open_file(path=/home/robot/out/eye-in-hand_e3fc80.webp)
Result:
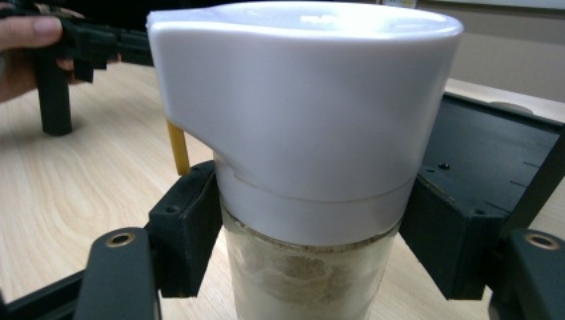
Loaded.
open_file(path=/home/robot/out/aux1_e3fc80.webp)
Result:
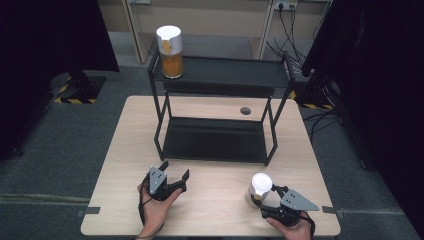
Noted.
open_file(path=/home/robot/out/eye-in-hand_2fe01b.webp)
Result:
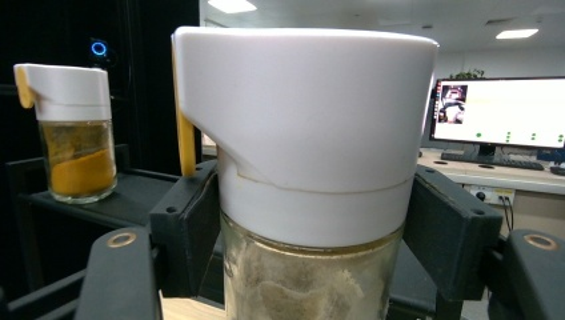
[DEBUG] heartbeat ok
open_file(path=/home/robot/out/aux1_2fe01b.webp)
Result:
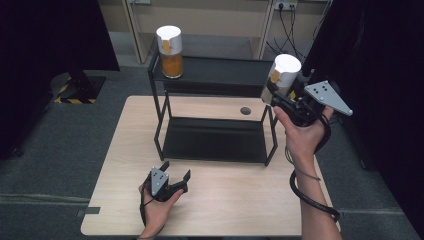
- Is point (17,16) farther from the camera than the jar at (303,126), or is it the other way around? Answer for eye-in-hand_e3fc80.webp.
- It's point (17,16).
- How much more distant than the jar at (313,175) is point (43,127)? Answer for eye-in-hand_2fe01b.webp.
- by 0.183 meters
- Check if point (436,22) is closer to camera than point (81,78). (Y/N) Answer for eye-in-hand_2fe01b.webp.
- N
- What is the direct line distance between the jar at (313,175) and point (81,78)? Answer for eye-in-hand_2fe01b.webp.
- Estimated: 0.260 meters.
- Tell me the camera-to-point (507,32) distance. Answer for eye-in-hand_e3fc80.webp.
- 1.112 meters from the camera.
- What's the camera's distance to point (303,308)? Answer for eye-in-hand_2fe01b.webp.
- That's 0.072 meters.
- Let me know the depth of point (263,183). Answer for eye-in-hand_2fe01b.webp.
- About 0.064 meters from the camera.
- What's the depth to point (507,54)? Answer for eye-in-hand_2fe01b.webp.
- It's 4.102 meters away.
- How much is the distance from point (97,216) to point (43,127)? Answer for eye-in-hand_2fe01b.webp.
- 0.089 meters
